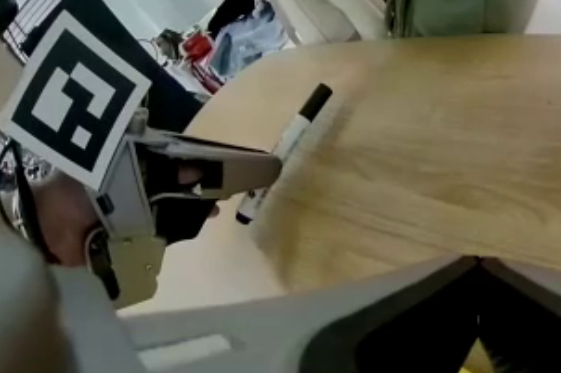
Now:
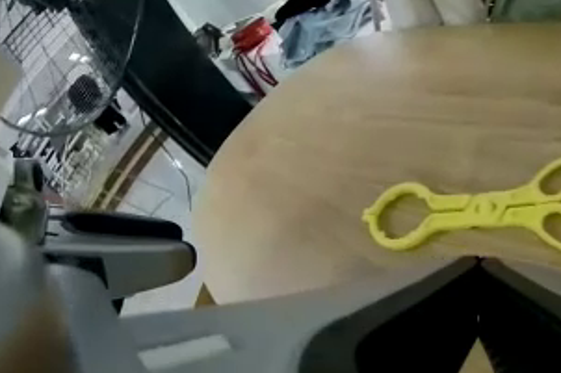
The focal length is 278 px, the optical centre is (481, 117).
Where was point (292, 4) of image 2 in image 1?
[222, 13]
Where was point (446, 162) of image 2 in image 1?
[291, 274]
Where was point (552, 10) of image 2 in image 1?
[460, 20]
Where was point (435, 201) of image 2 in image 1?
hidden
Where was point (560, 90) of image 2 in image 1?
[443, 168]
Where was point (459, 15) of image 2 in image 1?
[362, 27]
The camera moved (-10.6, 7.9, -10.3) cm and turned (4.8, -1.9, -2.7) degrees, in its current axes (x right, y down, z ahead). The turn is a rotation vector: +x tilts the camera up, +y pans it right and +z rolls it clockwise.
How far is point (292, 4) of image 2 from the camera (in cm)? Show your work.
Same point in image 1: (222, 13)
Lens distortion: too large to triangulate
Estimated depth ≈ 73.4 cm
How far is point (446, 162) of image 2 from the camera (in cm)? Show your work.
Same point in image 1: (291, 274)
Lens distortion: too large to triangulate
Estimated depth ≈ 26.3 cm
